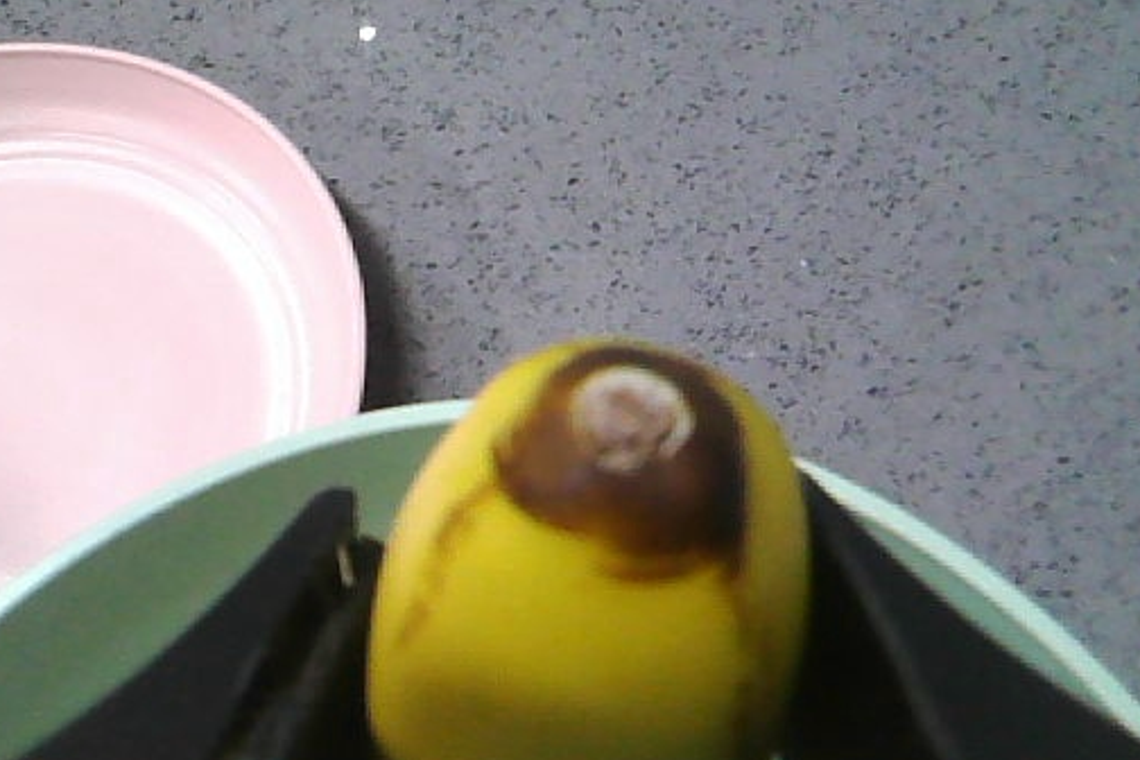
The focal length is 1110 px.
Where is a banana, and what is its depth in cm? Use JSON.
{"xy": [586, 636], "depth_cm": 7.6}
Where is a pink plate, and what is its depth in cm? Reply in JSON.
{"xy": [93, 288], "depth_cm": 28.9}
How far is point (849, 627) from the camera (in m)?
0.09
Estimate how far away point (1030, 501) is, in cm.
26.0
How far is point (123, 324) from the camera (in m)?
0.28
